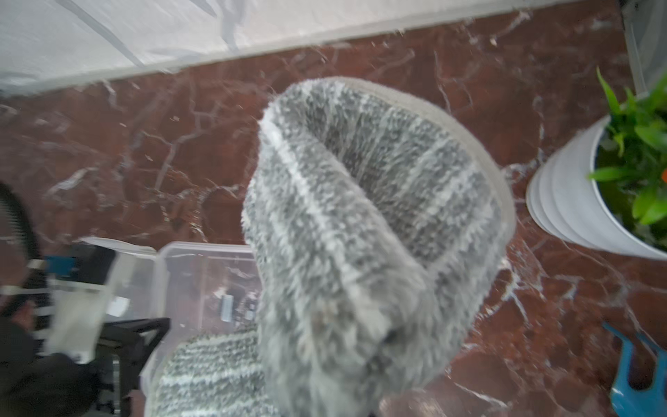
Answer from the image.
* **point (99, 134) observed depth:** 443 millimeters
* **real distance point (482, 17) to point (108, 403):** 616 millimeters
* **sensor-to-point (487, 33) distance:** 339 millimeters
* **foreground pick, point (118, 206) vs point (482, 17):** point (482, 17)
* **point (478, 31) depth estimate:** 342 millimeters
